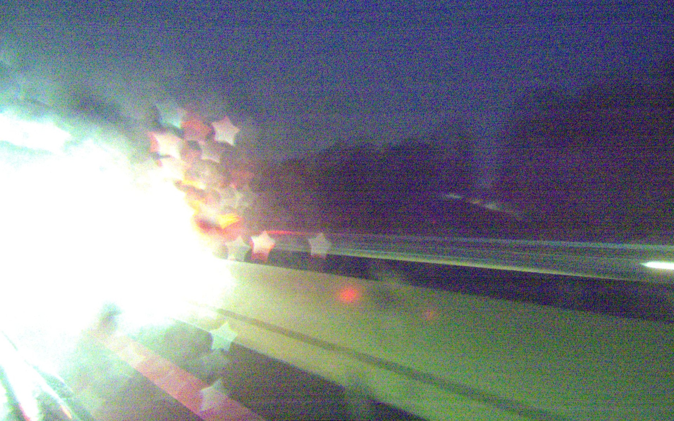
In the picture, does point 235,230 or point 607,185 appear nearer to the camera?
point 607,185

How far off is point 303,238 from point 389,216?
409 inches

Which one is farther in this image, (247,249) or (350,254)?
(247,249)

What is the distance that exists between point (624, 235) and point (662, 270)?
15.1 metres

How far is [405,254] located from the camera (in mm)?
5185

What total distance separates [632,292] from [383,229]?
35135 millimetres

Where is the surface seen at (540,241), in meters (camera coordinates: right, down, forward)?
(15.05, 2.23, 25.26)

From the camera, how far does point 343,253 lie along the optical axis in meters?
6.00

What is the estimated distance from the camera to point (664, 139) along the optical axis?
1112 inches

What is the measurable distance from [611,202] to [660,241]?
5.54 m

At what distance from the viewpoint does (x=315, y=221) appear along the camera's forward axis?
4807cm

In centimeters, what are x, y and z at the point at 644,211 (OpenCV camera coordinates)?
(2344, 15, 2624)

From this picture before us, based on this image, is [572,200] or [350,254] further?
[572,200]

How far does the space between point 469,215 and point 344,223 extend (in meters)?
15.2

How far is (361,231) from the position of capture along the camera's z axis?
4033cm

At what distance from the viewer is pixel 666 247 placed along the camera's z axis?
20981 millimetres

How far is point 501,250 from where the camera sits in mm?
27150

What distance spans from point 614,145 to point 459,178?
1452 cm

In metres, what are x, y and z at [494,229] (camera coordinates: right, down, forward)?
(14.73, 1.74, 31.66)

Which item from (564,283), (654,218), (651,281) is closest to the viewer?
(651,281)

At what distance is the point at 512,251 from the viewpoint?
26.7m

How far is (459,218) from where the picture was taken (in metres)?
35.1

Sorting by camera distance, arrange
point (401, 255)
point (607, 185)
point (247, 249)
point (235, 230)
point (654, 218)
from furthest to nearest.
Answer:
point (235, 230)
point (607, 185)
point (654, 218)
point (247, 249)
point (401, 255)
